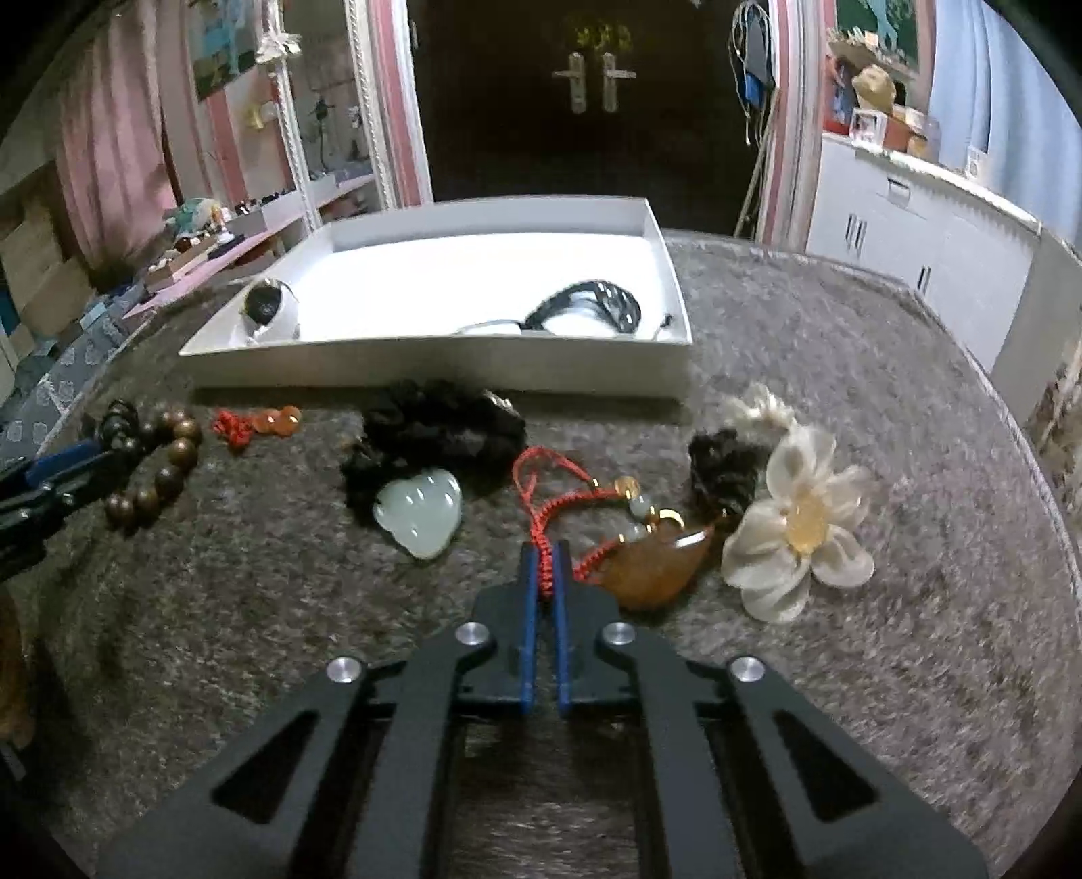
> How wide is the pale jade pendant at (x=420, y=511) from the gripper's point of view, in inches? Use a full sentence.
The span of the pale jade pendant at (x=420, y=511) from edge to edge is 1.3 inches.
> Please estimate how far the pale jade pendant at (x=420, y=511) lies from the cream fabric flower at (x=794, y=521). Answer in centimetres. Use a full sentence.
The Euclidean distance from the pale jade pendant at (x=420, y=511) to the cream fabric flower at (x=794, y=521) measures 13.4 centimetres.
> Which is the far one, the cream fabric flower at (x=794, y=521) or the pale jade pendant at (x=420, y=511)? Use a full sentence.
Ranking the cream fabric flower at (x=794, y=521) and the pale jade pendant at (x=420, y=511) by depth, the farther comes out as the pale jade pendant.
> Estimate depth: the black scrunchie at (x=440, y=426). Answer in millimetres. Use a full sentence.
From where the picture was taken, the black scrunchie at (x=440, y=426) is about 166 millimetres away.
